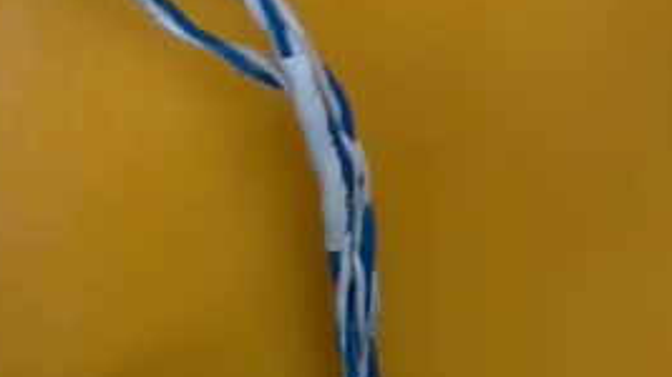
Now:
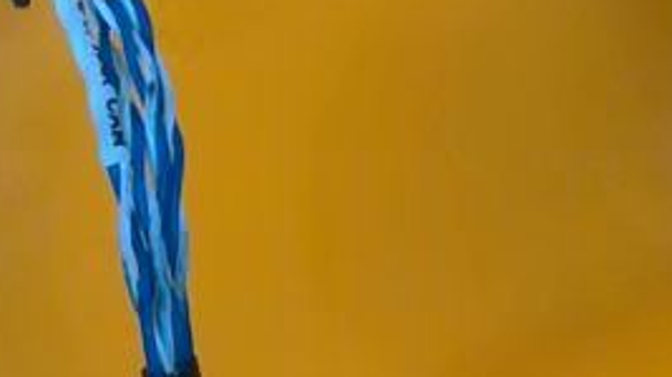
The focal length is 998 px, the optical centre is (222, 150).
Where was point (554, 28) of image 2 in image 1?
out of view
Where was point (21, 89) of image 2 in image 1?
out of view
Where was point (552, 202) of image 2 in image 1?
out of view
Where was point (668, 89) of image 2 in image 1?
out of view
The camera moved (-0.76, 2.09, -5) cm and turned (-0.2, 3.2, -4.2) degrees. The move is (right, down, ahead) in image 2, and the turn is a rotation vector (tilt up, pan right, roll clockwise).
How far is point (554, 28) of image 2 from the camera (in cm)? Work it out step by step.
Match in image 1: out of view, so can't triangulate
Depth by eye ~ 16.0 cm
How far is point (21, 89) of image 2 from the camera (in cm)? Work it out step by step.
Match in image 1: out of view, so can't triangulate
Depth by eye ~ 16.2 cm
